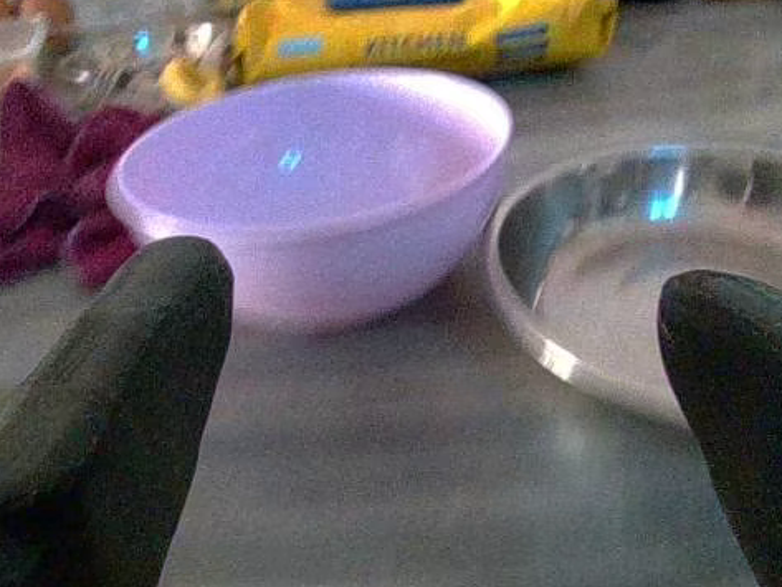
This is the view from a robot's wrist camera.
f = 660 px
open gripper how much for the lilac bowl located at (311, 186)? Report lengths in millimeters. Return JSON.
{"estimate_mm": 118}
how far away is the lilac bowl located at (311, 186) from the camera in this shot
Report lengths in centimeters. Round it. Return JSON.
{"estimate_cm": 28}
